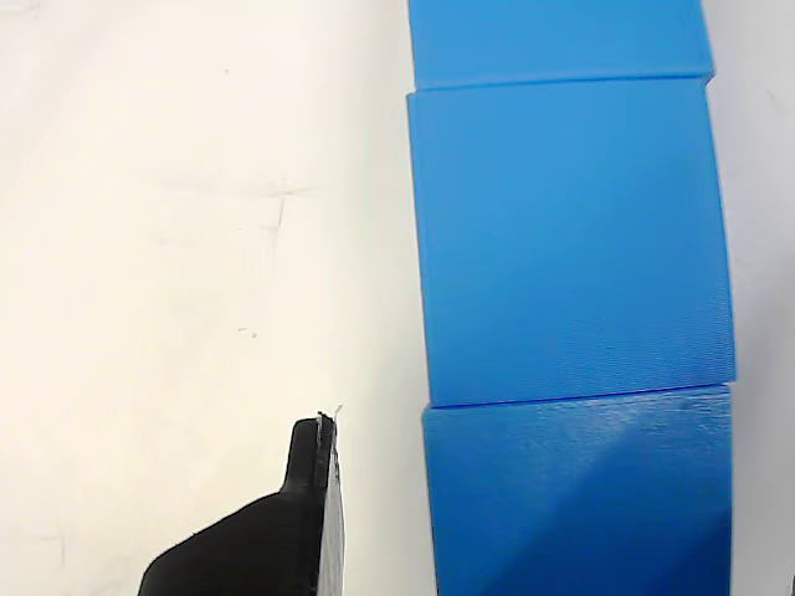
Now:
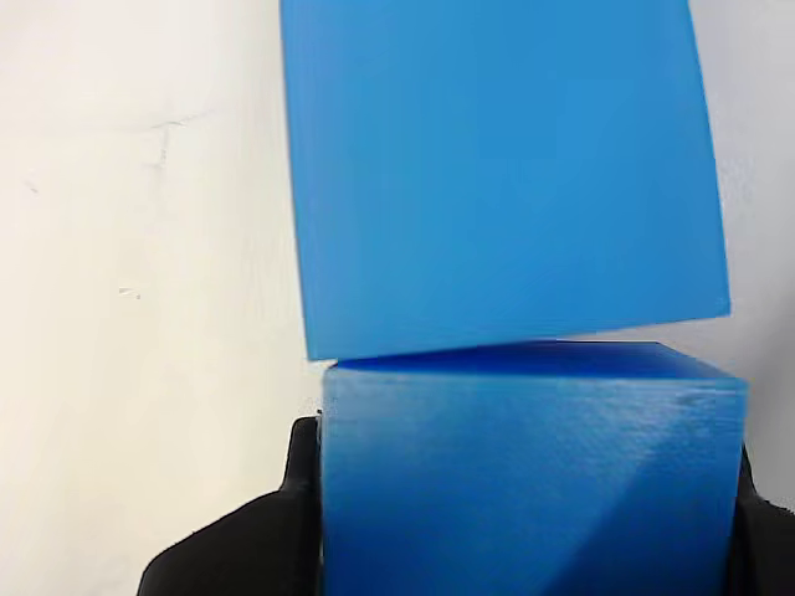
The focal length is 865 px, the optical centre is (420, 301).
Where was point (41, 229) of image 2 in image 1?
[167, 272]
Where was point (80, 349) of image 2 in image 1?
[198, 375]
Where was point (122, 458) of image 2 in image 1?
[230, 467]
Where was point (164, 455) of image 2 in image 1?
[268, 465]
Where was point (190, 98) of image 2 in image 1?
[305, 174]
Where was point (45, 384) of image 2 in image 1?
[164, 402]
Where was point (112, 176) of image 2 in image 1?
[234, 233]
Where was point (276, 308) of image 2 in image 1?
[371, 352]
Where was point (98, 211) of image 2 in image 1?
[221, 262]
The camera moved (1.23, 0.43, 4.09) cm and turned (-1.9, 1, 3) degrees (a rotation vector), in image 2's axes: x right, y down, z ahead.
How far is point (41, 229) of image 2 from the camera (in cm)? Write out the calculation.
Match in image 1: (167, 272)
Lens distortion: too large to triangulate
Depth by eye ~ 16.1 cm
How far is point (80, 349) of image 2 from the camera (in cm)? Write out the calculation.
Match in image 1: (198, 375)
Lens distortion: too large to triangulate
Depth by eye ~ 16.1 cm
